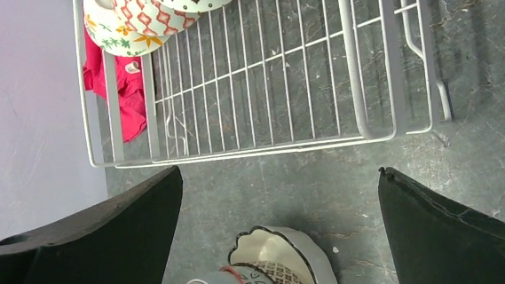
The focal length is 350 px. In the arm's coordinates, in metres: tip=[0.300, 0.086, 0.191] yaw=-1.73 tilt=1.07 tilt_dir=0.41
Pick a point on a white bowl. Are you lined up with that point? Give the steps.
White bowl: at (142, 13)
Going straight down, the gripper lands at: (436, 151)
Error right in the image ~ -0.262 m
Error up in the image ~ 0.137 m
Image right, in the arm's axes = (cos(yaw), sin(yaw)) = (cos(-1.73), sin(-1.73)) = (-0.159, -0.987)
Image up, in the arm's axes = (-sin(yaw), cos(yaw)) = (0.987, -0.159)
Move = error right * image right + error up * image up = -0.262 * (-0.159, -0.987) + 0.137 * (0.987, -0.159) = (0.177, 0.237) m
Goal = tip + move = (0.300, 0.086) + (0.177, 0.237) = (0.477, 0.323) m
Length of the move = sqrt(0.177**2 + 0.237**2) = 0.296 m
Lined up (within 0.02 m)? 0.296 >= 0.02, so no
